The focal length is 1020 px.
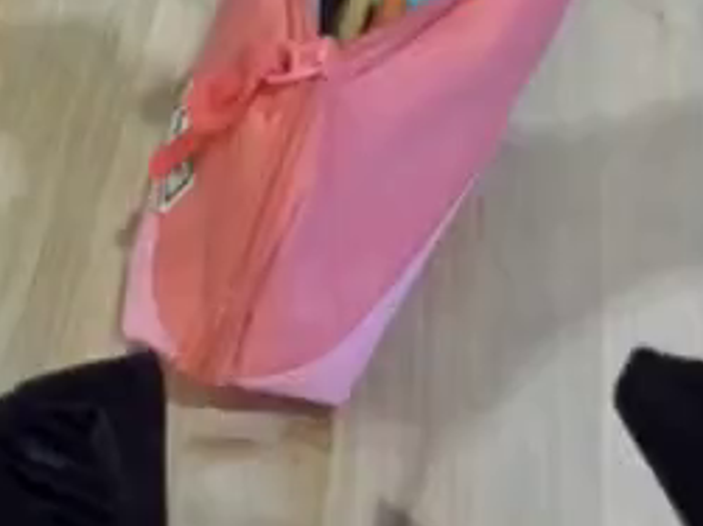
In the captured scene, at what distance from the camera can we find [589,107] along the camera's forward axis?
435mm

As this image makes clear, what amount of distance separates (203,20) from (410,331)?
5.69 inches

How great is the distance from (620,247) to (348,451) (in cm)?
14.2

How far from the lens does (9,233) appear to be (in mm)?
322

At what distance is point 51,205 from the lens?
33.2 cm

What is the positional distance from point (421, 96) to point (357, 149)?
0.098 feet

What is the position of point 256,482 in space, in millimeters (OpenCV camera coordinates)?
(-29, 67, 310)

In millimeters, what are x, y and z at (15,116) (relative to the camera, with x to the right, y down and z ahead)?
(-117, -52, 345)

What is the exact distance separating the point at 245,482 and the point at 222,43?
135 millimetres

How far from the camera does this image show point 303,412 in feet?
1.072

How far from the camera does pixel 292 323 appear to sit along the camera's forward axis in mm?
283

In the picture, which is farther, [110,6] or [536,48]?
[110,6]

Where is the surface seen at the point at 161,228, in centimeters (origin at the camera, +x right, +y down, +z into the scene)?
(-5.8, -1.1, 30.7)

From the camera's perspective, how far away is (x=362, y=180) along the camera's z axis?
28.9cm

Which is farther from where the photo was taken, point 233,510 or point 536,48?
point 536,48

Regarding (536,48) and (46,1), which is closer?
(536,48)

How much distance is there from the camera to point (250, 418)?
0.319 m

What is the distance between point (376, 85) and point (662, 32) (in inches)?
9.06

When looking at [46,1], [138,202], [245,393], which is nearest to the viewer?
[245,393]

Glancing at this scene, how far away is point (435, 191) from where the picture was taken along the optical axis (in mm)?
332

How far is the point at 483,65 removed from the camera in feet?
1.051

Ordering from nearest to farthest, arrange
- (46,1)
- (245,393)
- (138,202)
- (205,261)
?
(205,261) < (245,393) < (138,202) < (46,1)

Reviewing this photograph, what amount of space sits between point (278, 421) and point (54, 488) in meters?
0.182
